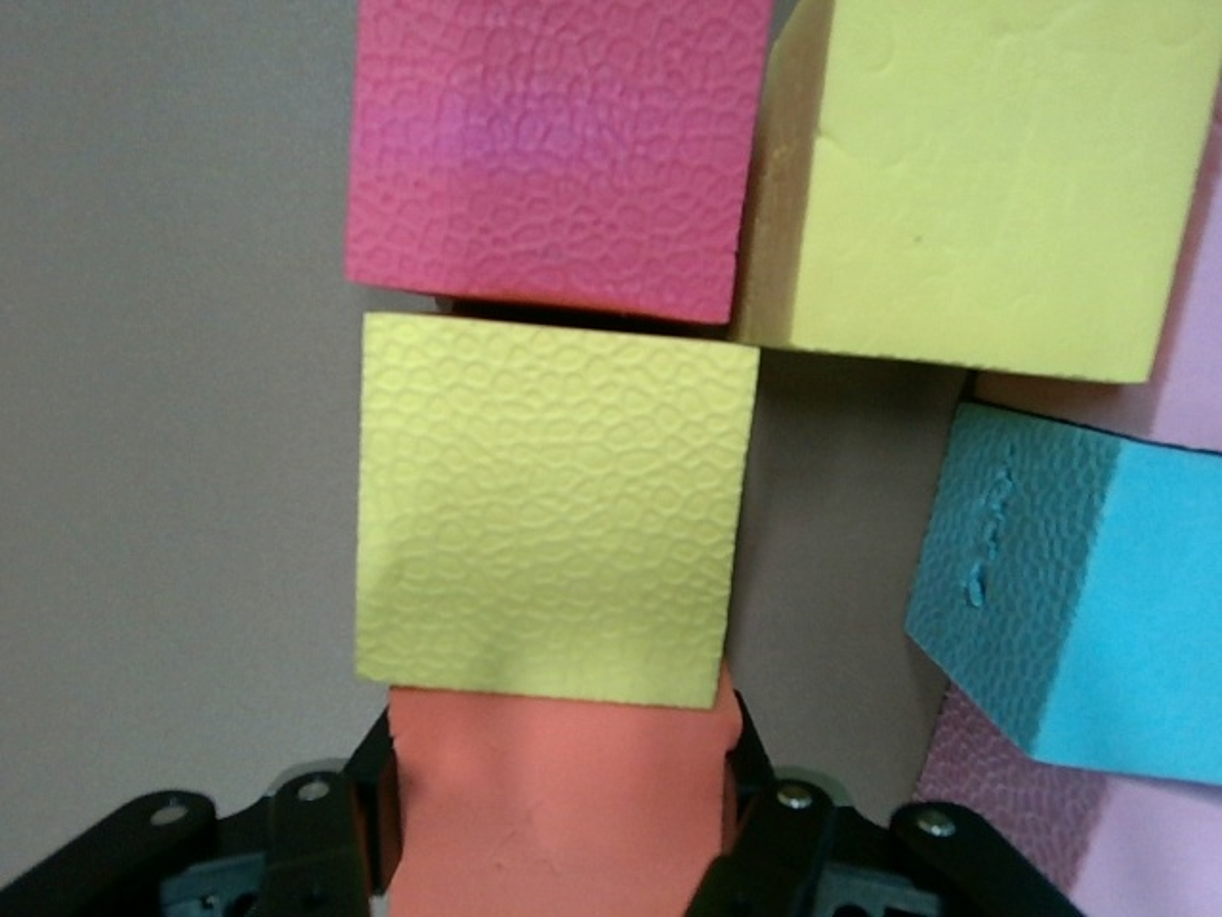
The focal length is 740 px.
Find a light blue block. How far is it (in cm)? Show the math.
Pixel: (1079, 614)
Edge pixels: (1049, 763), (1119, 436)
Span in pixels = √((1119 − 1049)² + (763 − 436)²) = 334 px
True span ≈ 5.9 cm
Depth = focal length × true span ÷ span in pixels = 740 × 5.9 ÷ 334 = 13.1 cm
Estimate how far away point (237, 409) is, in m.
0.174
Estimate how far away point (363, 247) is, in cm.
11.0
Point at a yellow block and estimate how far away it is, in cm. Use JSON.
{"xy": [554, 507], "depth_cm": 11.4}
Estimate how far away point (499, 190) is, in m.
0.108
